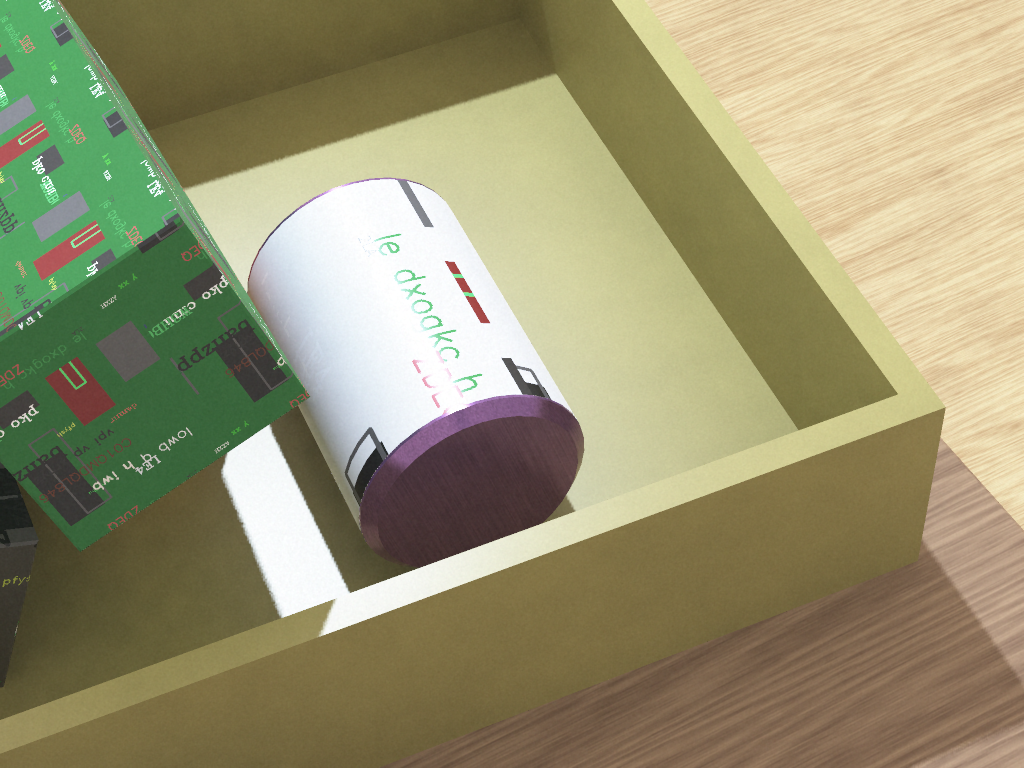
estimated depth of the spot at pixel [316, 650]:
636 mm
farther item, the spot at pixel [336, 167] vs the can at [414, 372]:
the spot at pixel [336, 167]
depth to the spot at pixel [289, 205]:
843 mm
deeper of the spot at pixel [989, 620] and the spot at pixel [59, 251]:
the spot at pixel [989, 620]
